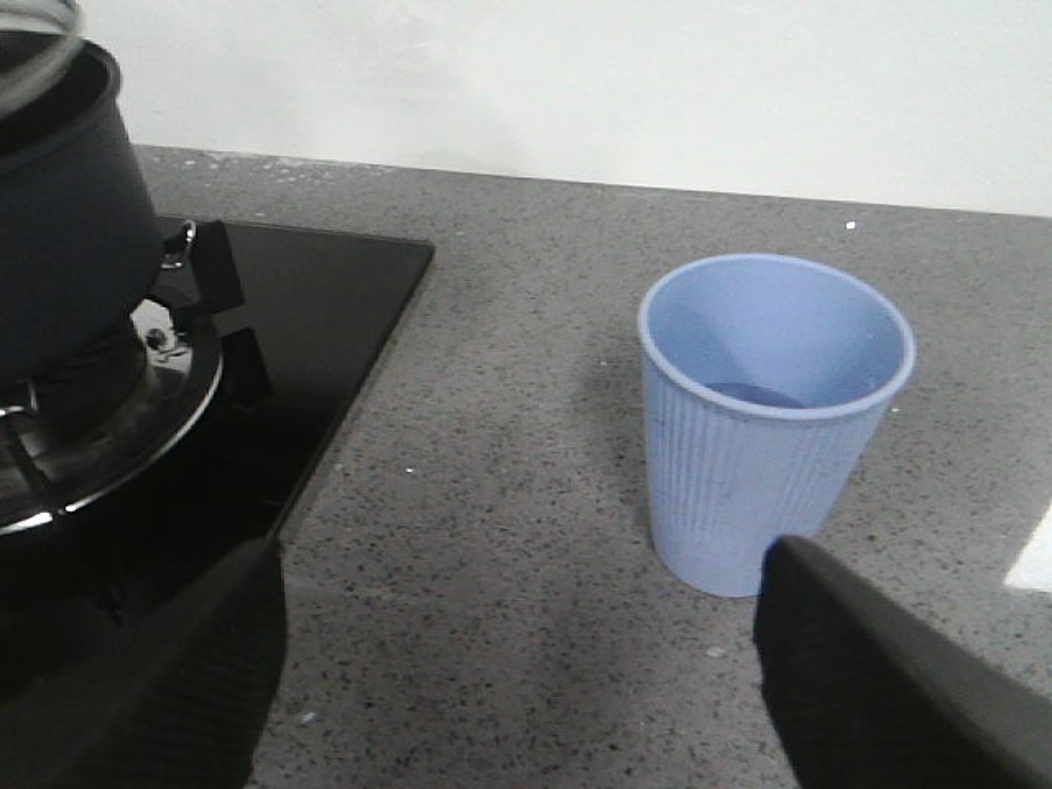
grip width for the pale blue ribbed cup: 7.6 cm
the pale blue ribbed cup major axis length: 11.9 cm
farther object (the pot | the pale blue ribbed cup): the pot
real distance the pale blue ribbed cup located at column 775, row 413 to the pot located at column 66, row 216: 24.4 cm
